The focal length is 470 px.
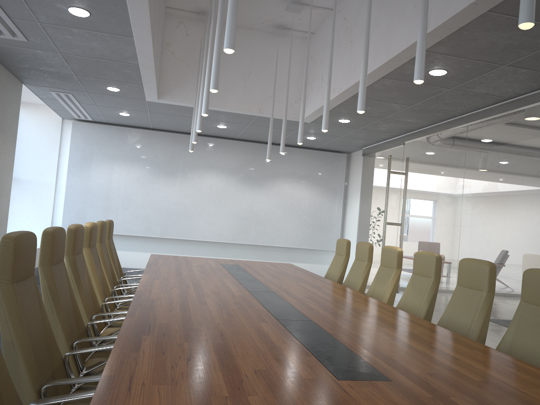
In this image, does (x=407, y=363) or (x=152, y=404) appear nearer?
(x=152, y=404)

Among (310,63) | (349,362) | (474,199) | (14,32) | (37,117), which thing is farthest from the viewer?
(37,117)

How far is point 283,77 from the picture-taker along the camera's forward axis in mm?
8534

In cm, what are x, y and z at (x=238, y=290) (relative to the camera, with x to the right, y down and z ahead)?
(-30, 84, 447)

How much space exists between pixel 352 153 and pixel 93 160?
20.6 ft

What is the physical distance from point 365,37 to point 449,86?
2299mm

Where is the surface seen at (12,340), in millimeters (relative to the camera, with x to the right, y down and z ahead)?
(-1287, 689, 2337)

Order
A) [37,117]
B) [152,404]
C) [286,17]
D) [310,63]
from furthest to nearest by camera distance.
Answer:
[37,117] > [310,63] > [286,17] > [152,404]

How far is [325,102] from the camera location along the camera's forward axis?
17.0 feet

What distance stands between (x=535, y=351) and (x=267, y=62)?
261 inches

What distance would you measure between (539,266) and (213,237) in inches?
284

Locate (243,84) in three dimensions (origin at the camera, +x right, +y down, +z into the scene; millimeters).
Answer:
(-477, -2121, 8379)

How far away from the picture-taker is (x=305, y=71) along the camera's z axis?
6201 mm

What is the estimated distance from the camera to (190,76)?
8.17 meters

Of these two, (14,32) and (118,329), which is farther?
(14,32)

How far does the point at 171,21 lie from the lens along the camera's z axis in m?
8.12

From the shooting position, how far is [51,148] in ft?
34.8

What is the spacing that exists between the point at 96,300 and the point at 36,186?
7.26 metres

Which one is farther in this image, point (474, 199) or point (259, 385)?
point (474, 199)

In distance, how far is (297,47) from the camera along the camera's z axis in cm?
860

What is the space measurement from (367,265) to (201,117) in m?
2.91

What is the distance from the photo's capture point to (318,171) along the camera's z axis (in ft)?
38.7

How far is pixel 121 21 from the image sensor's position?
485 cm
